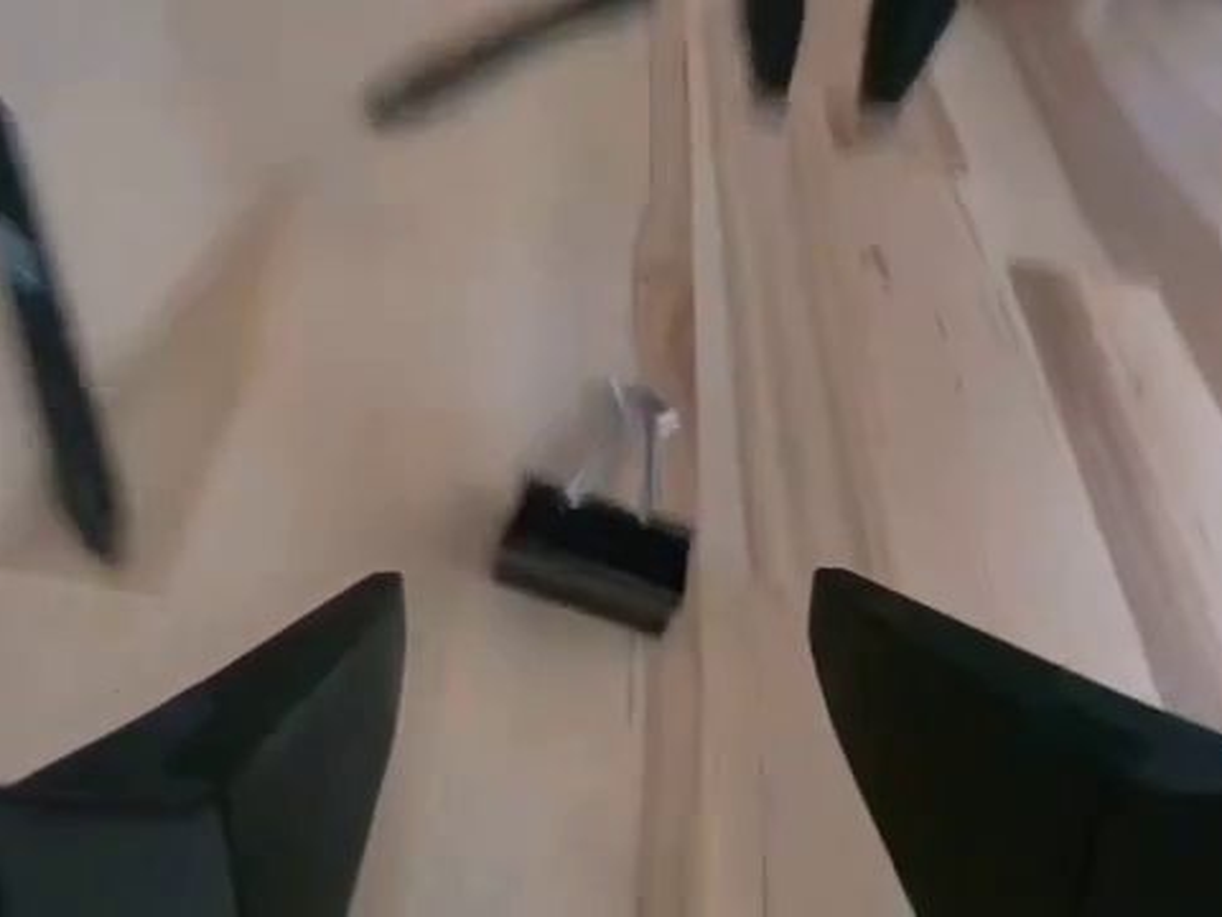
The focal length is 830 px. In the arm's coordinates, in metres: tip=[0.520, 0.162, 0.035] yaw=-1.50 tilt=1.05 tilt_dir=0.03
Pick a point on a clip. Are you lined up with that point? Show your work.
Clip: pixel (589, 561)
Spot straight below the gripper: (592, 705)
Error right in the image: about 0.000 m
Error up in the image: about 0.022 m
Image right, in the arm's axes = (cos(yaw), sin(yaw)) = (cos(-1.50), sin(-1.50)) = (0.071, -0.997)
Image up, in the arm's axes = (-sin(yaw), cos(yaw)) = (0.997, 0.071)
Move = error right * image right + error up * image up = 0.000 * (0.071, -0.997) + 0.022 * (0.997, 0.071) = (0.022, 0.002) m
Goal = tip + move = (0.520, 0.162) + (0.022, 0.002) = (0.542, 0.164) m
Length of the move = sqrt(0.022^2 + 0.002^2) = 0.022 m
Lined up (within 0.02 m)? 0.022 >= 0.02, so no
